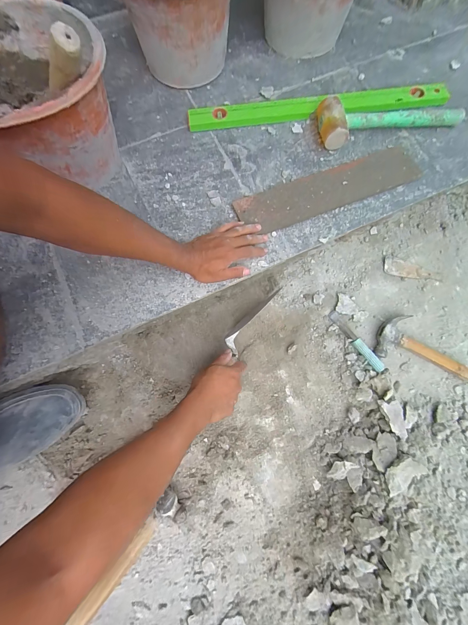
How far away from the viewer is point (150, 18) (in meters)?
0.519

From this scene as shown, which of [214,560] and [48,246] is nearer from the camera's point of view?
[214,560]

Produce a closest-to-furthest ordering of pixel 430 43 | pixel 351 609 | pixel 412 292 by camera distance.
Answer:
pixel 351 609
pixel 412 292
pixel 430 43

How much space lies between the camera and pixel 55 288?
496 mm

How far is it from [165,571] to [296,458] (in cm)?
29.2

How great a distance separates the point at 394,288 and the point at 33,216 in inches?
26.15

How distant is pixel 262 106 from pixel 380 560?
2.975 ft

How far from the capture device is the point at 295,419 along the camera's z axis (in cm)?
52.4

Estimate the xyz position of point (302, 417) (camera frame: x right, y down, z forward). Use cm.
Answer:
(13.6, 21.0, 52.6)

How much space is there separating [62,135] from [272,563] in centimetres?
80.1

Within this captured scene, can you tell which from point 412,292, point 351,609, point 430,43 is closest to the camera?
point 351,609

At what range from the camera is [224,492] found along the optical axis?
1.569 feet

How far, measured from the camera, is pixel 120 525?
25.3 cm

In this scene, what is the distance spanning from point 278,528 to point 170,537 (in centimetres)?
19.3

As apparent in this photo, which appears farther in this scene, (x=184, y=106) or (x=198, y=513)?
(x=184, y=106)

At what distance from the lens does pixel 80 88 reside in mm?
379

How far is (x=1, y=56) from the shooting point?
0.487 metres

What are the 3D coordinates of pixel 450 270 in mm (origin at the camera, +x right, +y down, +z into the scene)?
(511, -98, 623)

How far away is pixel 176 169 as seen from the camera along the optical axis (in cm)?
56.9

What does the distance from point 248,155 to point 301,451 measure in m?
0.624

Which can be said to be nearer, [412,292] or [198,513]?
[198,513]

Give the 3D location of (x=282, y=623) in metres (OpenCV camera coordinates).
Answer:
(0.082, 0.526, 0.446)

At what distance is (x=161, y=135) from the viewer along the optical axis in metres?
0.597
